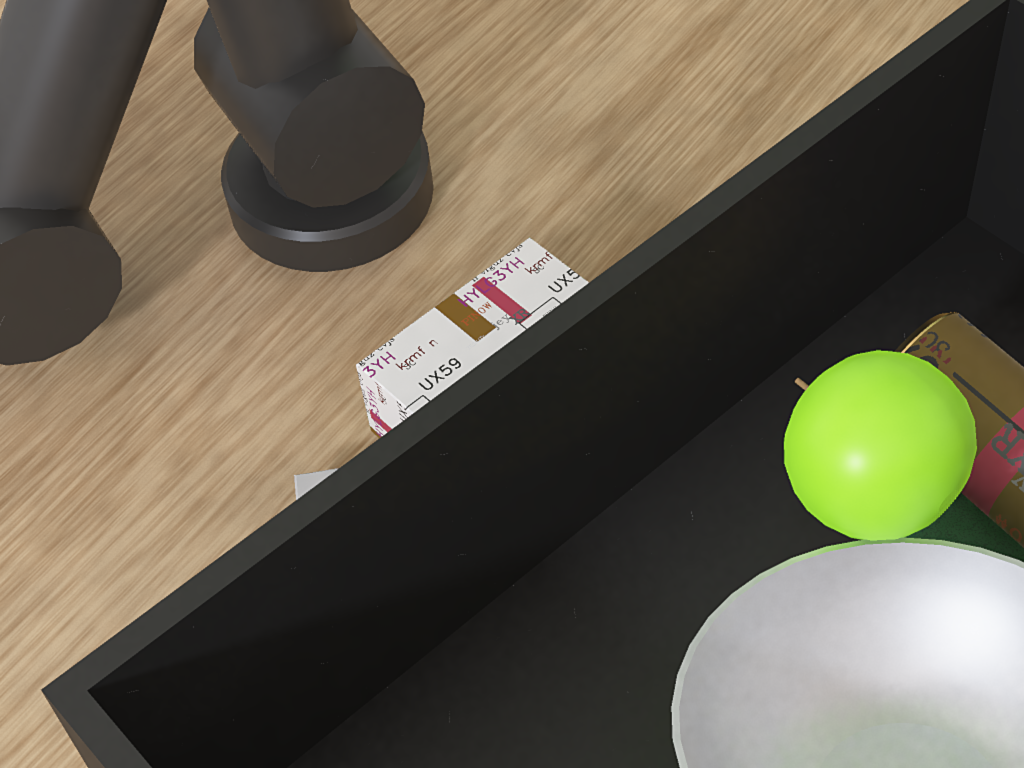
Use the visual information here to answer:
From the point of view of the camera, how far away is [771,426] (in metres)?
0.956

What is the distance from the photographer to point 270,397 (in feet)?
3.268

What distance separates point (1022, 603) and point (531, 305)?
319 mm

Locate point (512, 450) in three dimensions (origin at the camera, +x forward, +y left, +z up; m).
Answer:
(0.823, 0.000, -0.031)

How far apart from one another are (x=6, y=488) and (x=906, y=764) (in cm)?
51.4

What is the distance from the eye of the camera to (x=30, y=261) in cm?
92.3

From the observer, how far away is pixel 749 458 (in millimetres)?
945

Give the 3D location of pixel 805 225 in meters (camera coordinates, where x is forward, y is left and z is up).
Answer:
(0.897, -0.150, 0.081)

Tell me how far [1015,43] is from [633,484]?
0.307m

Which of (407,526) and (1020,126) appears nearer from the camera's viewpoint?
(407,526)

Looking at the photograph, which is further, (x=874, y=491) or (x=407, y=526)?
(x=407, y=526)

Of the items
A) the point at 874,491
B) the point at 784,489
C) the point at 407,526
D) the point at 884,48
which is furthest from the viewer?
the point at 884,48

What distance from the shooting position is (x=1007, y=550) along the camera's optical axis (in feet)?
2.843

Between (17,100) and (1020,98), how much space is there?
20.74 inches

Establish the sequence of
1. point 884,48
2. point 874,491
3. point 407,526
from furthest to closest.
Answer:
point 884,48 → point 407,526 → point 874,491

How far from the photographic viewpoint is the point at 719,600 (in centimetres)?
89.3

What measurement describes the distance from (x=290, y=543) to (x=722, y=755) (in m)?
0.199

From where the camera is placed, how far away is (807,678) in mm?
754

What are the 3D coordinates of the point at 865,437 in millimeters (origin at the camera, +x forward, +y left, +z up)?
(720, -145, -22)

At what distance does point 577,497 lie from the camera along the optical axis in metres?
0.900

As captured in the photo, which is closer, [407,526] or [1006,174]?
[407,526]

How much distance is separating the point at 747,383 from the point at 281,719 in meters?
0.317

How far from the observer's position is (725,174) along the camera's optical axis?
1.077 metres
